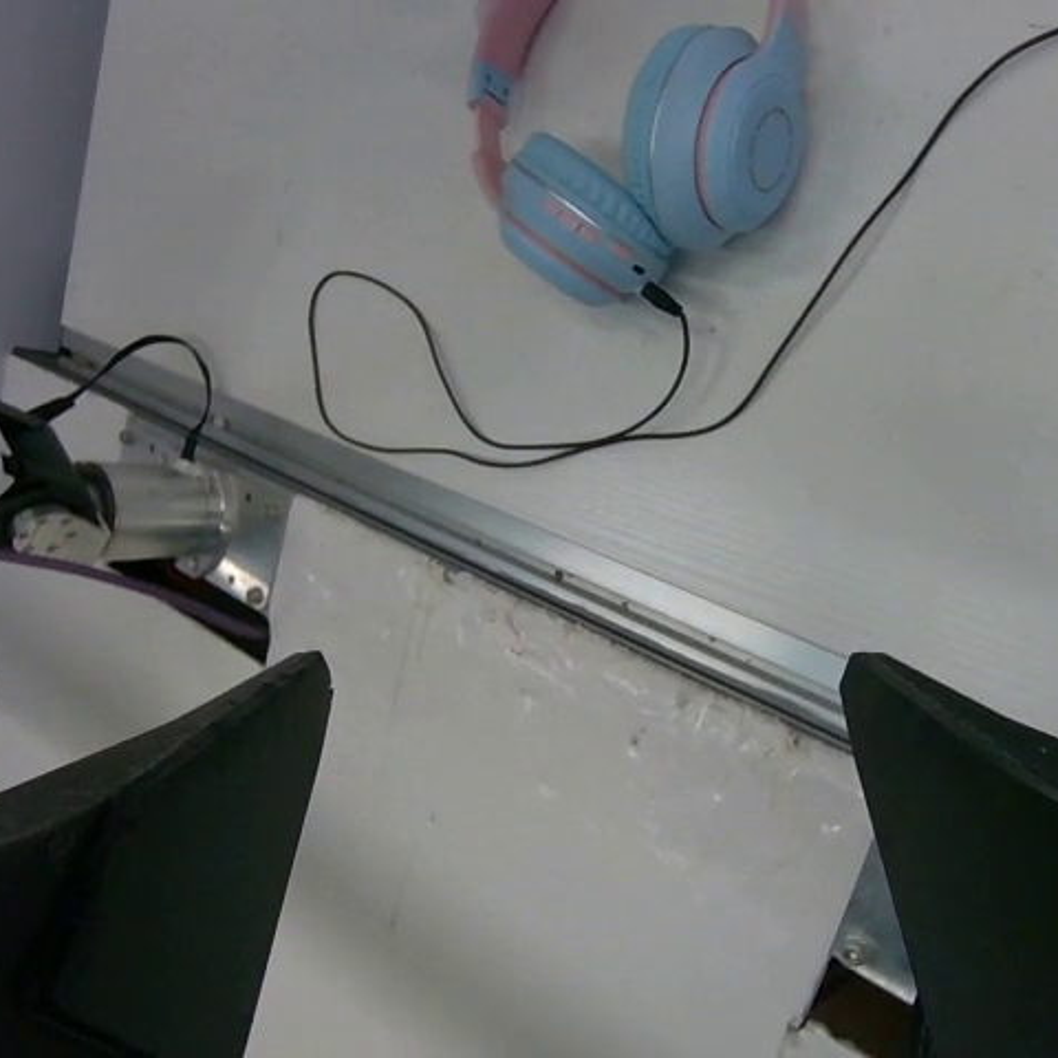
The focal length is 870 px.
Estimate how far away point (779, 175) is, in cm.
37.3
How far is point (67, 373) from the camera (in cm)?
71.5
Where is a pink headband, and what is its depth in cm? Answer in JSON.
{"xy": [512, 54], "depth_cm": 46.3}
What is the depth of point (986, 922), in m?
0.098
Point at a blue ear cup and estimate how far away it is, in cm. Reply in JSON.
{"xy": [576, 230], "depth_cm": 37.6}
